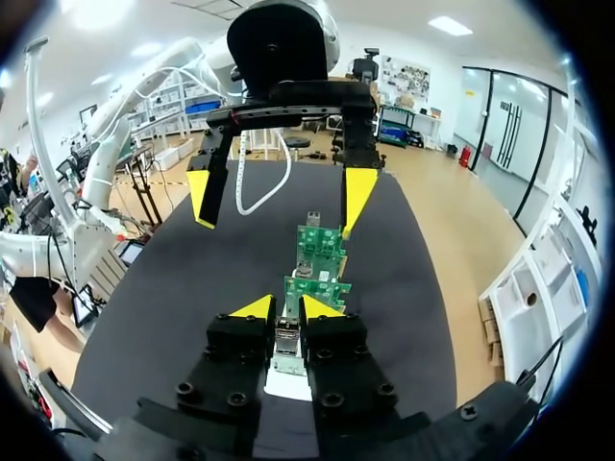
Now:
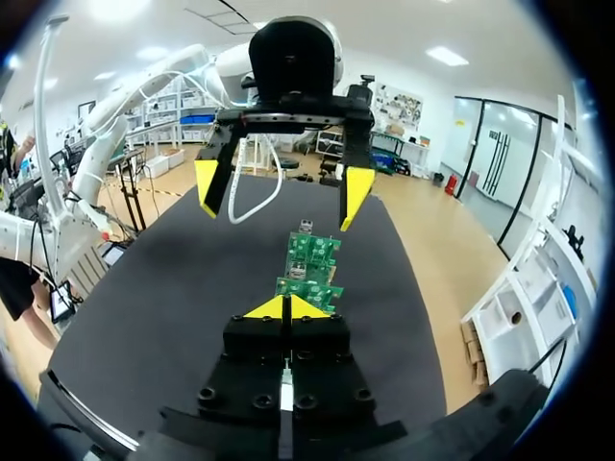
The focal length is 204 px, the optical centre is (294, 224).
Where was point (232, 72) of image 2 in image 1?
[222, 64]
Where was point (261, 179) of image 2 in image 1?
[270, 164]
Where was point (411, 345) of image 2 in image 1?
[426, 331]
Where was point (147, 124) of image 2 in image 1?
[152, 118]
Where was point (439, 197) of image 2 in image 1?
[453, 169]
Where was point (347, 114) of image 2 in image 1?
[344, 102]
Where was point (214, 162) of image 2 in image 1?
[205, 172]
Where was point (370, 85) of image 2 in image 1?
[375, 59]
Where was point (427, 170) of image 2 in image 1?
[440, 142]
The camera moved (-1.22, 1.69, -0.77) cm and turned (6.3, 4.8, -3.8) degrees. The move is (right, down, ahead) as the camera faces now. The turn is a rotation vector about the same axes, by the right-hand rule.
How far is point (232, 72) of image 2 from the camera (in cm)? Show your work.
In image 1: (222, 64)
Lens distortion: too large to triangulate
Depth ≈ 23.7 cm
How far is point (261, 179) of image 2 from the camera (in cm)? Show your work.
In image 1: (270, 164)
Lens distortion: small
Corrected for the turn = (270, 164) rotated by (-6.3, -4.8, 3.8) degrees = (257, 185)
Shift in y = 185 − 179 = 6 px, too small to triangulate
Depth ≈ 75.1 cm
